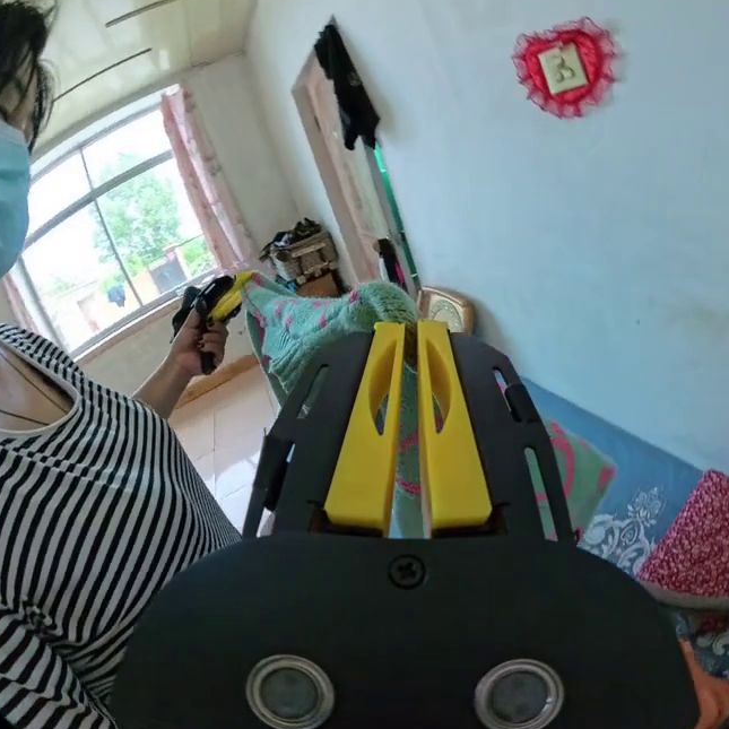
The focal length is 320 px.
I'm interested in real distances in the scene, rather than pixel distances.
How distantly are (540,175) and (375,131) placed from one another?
1.052 m

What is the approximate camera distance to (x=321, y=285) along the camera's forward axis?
10.868 feet

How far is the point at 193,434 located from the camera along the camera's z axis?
3.403 meters

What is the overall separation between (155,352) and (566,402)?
14.009 ft

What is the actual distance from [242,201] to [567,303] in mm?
3628

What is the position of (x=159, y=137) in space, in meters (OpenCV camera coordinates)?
(-2.597, -2.591, 2.796)

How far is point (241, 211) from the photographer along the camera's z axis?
3.363 m

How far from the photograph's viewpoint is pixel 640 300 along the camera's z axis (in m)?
0.709

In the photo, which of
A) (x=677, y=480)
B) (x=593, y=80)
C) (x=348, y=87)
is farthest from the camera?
(x=348, y=87)

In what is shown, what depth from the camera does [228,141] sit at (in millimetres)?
2960

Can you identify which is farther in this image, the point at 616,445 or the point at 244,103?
the point at 244,103

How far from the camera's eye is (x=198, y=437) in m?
3.331

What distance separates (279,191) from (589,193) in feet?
11.739

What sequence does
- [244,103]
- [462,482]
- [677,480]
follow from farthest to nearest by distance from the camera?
[244,103], [677,480], [462,482]

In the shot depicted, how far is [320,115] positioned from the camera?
206.8 cm

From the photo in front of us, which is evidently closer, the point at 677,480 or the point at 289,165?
the point at 677,480

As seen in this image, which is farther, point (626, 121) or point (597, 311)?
point (597, 311)

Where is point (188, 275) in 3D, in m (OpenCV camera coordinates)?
(-2.230, -1.043, 3.569)

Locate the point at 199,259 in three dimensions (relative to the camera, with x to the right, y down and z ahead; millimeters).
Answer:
(-2076, -1230, 3538)

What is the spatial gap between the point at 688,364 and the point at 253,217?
13.279ft

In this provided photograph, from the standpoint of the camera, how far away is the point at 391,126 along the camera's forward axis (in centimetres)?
128.4

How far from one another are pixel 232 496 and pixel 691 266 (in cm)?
307.6

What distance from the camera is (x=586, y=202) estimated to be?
70.7cm
